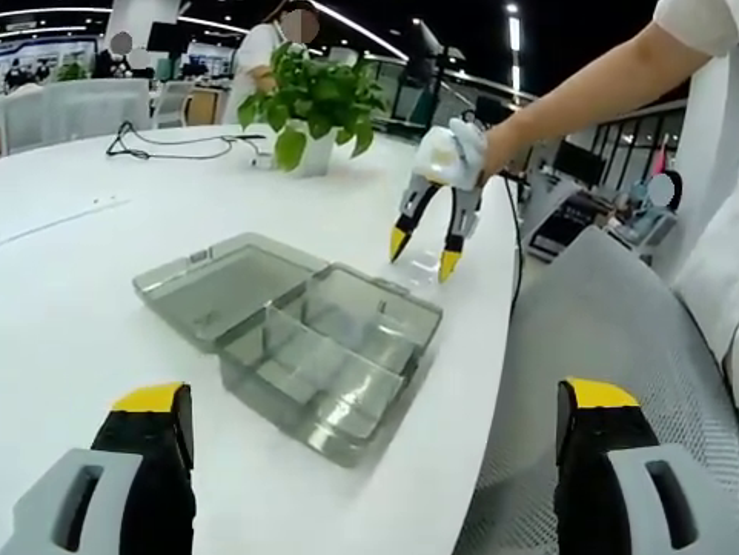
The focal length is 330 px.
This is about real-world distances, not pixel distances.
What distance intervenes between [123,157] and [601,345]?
3.073 feet

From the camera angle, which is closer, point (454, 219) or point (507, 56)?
point (454, 219)

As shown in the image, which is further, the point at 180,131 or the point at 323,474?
the point at 180,131

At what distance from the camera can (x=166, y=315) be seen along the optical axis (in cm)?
21.4

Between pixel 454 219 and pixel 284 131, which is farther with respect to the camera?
pixel 284 131

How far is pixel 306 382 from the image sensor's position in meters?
0.239

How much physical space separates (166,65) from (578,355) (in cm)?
415.3

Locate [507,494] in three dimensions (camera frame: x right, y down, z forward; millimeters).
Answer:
(102, 166, 187)

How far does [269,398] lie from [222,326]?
7.6 cm

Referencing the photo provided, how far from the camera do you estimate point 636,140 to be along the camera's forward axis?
3.428 metres

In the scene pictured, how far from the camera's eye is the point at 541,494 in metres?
0.165

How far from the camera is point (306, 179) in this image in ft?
2.291

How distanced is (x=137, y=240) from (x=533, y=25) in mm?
4802

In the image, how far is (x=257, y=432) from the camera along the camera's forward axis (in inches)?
7.51

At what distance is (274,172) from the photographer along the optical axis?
0.690m

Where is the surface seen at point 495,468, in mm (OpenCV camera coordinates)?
(100, 156, 214)

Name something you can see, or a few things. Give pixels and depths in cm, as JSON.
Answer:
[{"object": "box", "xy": [320, 346], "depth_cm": 27.5}]

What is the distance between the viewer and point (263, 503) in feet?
0.487
